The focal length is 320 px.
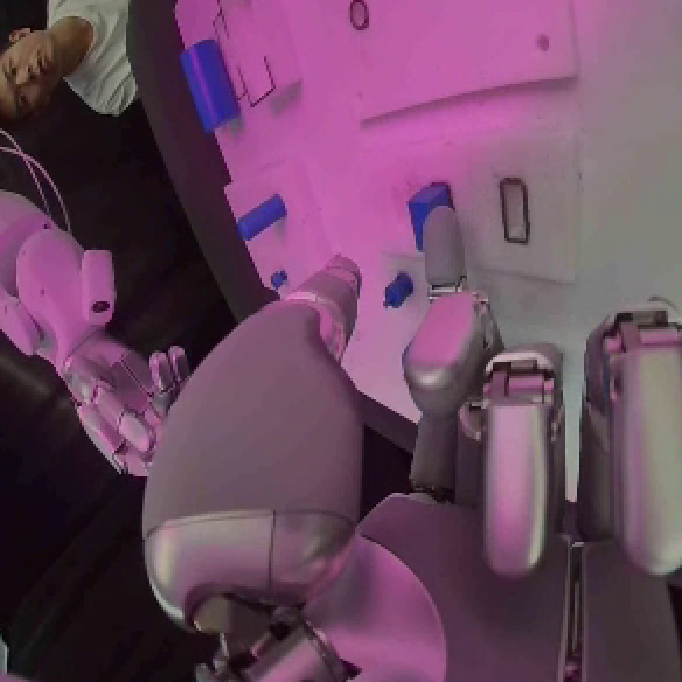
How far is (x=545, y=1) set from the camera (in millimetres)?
62

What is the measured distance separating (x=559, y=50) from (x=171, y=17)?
409 millimetres

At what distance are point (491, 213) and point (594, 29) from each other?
74 mm

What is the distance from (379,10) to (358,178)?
8.4 centimetres

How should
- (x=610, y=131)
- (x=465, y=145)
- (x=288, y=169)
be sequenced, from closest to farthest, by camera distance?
(x=610, y=131)
(x=465, y=145)
(x=288, y=169)

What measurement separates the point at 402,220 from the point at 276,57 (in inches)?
4.41

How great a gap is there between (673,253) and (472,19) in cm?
10.3

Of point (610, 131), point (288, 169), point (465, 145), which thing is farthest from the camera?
point (288, 169)

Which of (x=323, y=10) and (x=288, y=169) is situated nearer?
(x=323, y=10)

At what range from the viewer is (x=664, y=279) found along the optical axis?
79mm

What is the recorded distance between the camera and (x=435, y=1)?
0.288ft

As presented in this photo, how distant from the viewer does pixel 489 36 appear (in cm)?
8.2

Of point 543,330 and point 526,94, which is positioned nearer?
point 526,94

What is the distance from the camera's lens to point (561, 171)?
0.090 m

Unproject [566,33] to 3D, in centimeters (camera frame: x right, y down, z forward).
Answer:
(6.7, -7.8, 6.3)

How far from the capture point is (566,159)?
0.087m

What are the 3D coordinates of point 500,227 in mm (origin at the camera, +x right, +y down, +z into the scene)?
(69, -40, 123)

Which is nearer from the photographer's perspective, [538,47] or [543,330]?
[538,47]

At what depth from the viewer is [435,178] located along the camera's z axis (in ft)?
0.444

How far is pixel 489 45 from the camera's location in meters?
0.084

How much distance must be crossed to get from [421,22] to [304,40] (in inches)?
3.45

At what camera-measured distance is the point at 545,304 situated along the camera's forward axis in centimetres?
13.2

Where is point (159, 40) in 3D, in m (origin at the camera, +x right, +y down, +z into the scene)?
(-0.261, -0.310, 0.322)
